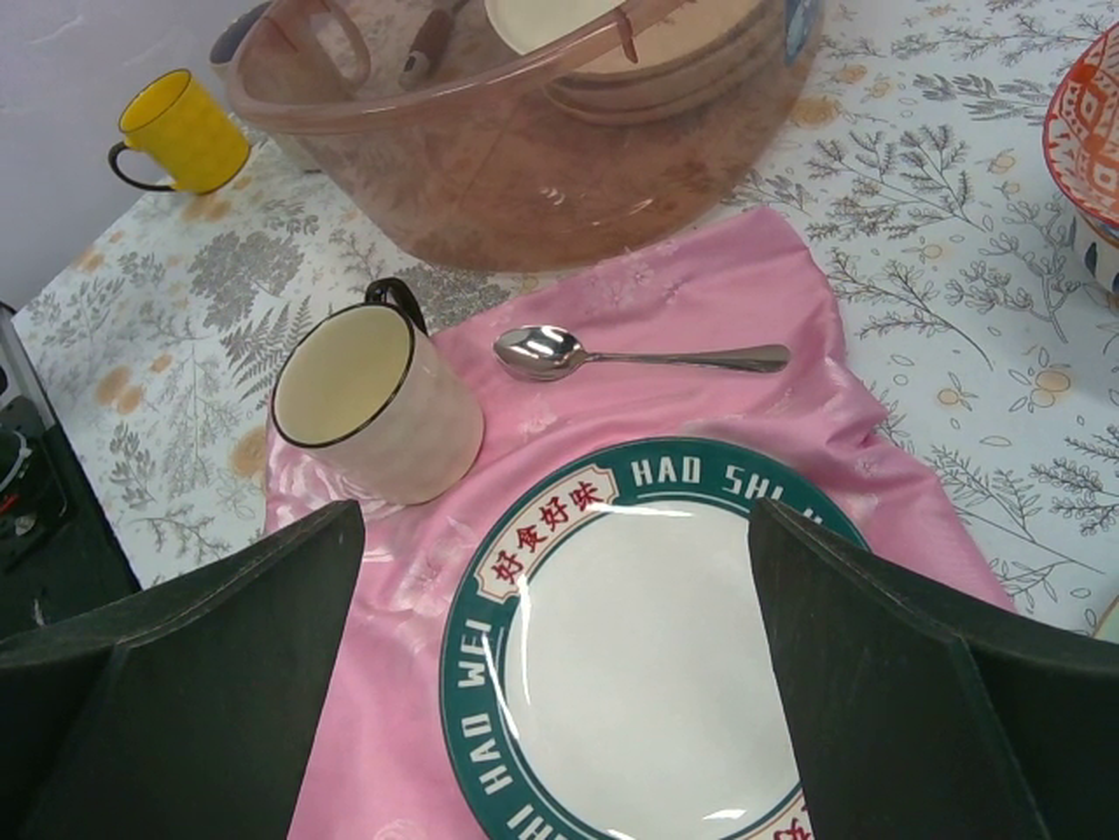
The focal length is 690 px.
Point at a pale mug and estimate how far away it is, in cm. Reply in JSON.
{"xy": [387, 410], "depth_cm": 33.0}
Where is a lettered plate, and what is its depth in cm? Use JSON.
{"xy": [612, 704], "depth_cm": 29.9}
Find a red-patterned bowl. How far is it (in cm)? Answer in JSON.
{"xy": [1081, 121], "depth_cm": 26.5}
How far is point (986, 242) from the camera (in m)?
0.350
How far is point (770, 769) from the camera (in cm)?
26.4
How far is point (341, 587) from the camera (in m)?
0.134
